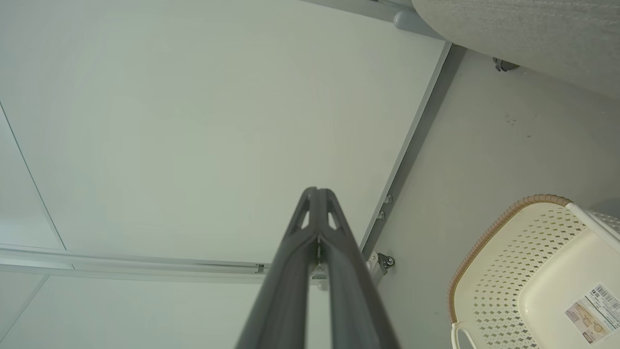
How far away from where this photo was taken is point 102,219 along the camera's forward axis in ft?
3.015

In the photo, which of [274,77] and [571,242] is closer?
[571,242]

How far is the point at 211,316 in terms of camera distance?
87.6 centimetres

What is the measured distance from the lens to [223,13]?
2.021 feet

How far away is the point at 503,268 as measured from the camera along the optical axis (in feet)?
1.480

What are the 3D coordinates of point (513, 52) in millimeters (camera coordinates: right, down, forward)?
(207, -125, 258)

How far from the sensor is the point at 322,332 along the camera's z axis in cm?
90.0

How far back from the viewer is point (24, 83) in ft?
2.133

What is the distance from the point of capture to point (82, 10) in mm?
582

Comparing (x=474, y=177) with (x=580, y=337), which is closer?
(x=580, y=337)

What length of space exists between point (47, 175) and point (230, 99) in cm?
66.8

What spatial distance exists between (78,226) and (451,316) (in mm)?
1205

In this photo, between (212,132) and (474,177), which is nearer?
(474,177)

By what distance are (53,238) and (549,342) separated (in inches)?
58.18

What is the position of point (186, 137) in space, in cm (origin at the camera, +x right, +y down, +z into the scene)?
(-37.0, -11.2, 77.7)

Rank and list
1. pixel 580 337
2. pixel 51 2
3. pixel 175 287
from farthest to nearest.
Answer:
pixel 175 287
pixel 51 2
pixel 580 337

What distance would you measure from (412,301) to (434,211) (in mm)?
306

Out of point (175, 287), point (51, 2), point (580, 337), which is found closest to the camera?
point (580, 337)

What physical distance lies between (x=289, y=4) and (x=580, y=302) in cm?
81.0

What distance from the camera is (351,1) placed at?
62.5 centimetres

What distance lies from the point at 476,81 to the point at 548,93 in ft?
0.669

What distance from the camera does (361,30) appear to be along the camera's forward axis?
0.660 m

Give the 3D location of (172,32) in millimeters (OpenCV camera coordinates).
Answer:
(-339, -350, 627)
